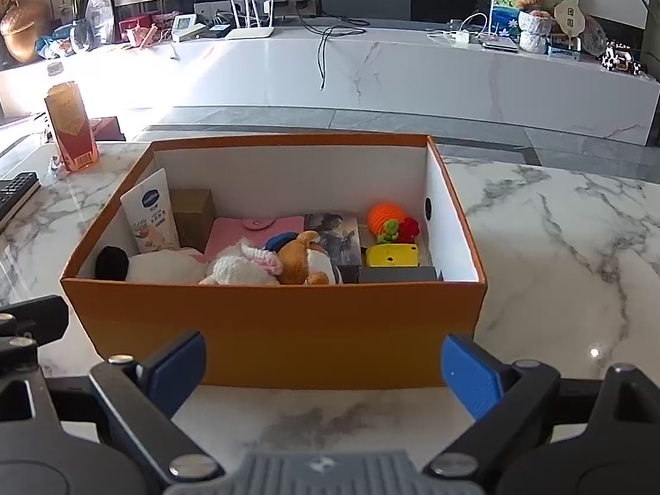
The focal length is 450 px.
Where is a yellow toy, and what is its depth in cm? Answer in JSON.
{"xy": [393, 255], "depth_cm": 43.1}
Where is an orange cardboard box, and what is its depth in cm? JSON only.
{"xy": [274, 325], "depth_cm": 28.8}
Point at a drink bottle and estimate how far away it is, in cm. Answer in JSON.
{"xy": [71, 130], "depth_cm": 60.3}
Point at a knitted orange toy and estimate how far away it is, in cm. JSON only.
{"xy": [384, 219], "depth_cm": 45.4}
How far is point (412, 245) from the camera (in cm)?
44.2
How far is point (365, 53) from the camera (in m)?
1.64
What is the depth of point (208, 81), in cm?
182.0
